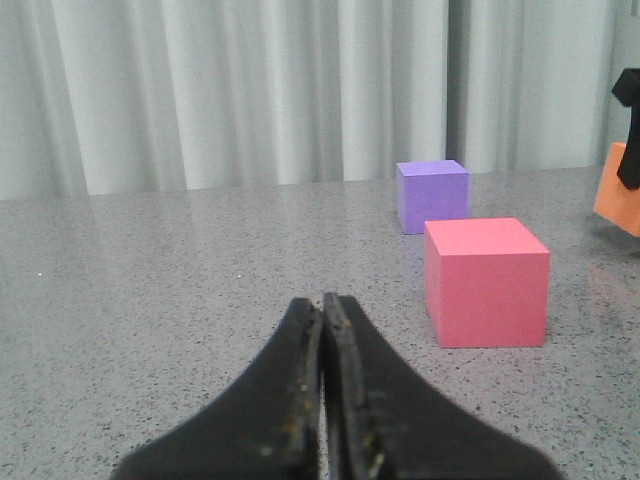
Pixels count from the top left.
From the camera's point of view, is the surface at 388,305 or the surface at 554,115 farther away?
the surface at 554,115
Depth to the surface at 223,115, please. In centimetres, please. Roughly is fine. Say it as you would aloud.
seventy-two centimetres
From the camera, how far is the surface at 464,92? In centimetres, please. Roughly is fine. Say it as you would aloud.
seventy centimetres
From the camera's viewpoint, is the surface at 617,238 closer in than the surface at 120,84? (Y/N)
Y
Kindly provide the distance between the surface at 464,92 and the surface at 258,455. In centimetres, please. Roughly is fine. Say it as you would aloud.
seventy centimetres
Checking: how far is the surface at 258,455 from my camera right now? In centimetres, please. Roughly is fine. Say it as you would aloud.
six centimetres
